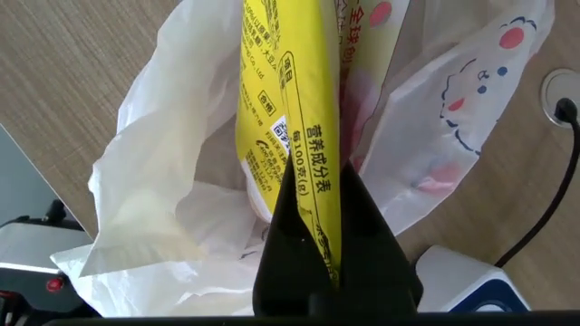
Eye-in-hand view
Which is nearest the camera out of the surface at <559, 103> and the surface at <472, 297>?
Closer: the surface at <472, 297>
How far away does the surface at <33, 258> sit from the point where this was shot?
The depth is 661 millimeters.
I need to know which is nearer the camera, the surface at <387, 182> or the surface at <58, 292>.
It's the surface at <387, 182>.
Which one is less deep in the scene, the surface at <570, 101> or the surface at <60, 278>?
The surface at <570, 101> sits closer.
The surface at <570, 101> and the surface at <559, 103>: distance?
Around 12 millimeters.
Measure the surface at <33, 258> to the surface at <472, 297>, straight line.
About 854 millimeters.
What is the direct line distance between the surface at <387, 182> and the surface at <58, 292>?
Estimated: 809 millimeters.
